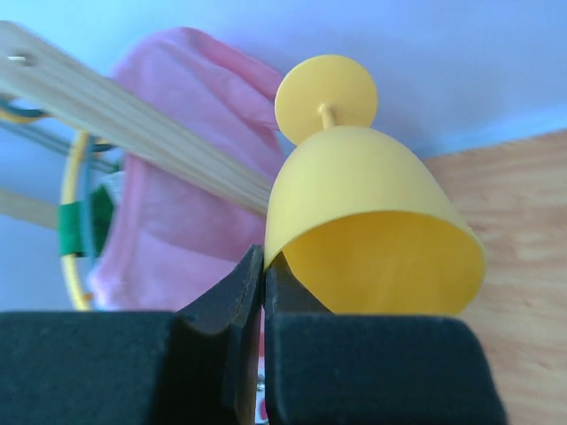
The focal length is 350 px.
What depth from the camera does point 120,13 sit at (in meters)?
0.479

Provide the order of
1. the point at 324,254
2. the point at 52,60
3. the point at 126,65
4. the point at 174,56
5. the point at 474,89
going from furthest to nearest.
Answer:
the point at 474,89 → the point at 174,56 → the point at 126,65 → the point at 52,60 → the point at 324,254

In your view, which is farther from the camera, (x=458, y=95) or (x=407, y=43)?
(x=458, y=95)

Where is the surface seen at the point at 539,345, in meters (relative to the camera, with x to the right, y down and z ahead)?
(0.340, 0.178, 0.448)

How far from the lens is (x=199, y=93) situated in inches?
16.60

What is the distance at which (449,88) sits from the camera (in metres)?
0.511

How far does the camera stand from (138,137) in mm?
325

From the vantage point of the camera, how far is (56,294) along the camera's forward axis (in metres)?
0.777

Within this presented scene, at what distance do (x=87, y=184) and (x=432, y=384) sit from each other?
0.335 m

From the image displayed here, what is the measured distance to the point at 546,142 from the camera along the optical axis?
529 millimetres

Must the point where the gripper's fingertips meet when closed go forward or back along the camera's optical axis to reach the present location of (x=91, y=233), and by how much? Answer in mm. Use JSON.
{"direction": "forward", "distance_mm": 145}

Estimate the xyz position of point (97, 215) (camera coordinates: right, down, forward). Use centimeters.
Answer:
(-16.5, 0.5, 30.8)

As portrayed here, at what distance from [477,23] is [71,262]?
51.6 centimetres

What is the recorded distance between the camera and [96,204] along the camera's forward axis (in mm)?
313

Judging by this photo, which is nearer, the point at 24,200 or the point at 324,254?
the point at 324,254

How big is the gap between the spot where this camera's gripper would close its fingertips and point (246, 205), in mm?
274

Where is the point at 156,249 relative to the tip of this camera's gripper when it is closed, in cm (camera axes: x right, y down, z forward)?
(-11.3, 1.8, 18.0)

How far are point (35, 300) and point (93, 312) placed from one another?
900mm

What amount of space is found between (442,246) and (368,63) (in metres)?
0.427

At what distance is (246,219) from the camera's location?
0.426 m

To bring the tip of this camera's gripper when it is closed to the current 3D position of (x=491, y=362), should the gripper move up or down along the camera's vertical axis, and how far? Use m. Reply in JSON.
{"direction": "down", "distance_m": 0.191}

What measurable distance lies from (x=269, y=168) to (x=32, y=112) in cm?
27.6

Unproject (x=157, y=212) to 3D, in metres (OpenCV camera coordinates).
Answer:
(-0.123, 0.002, 0.341)

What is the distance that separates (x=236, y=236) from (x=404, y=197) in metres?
0.314

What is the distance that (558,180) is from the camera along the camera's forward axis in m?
0.501

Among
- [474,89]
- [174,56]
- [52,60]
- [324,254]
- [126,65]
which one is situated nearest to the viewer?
[324,254]

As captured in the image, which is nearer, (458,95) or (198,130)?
(198,130)
